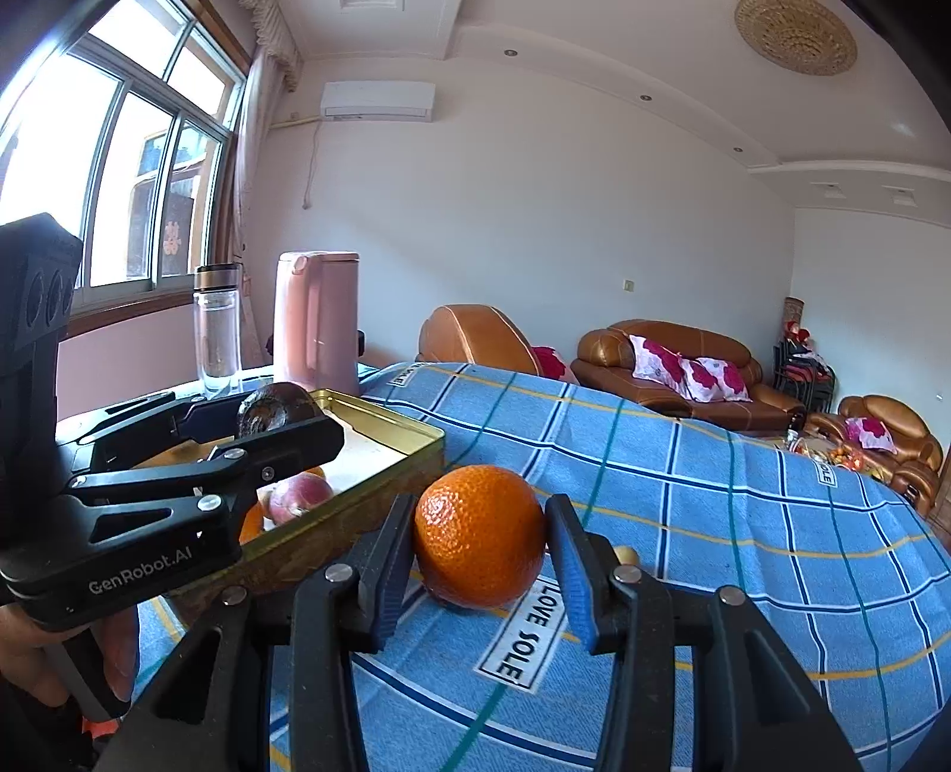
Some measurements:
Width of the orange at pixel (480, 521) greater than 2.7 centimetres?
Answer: Yes.
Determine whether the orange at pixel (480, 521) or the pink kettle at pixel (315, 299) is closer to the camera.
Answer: The orange.
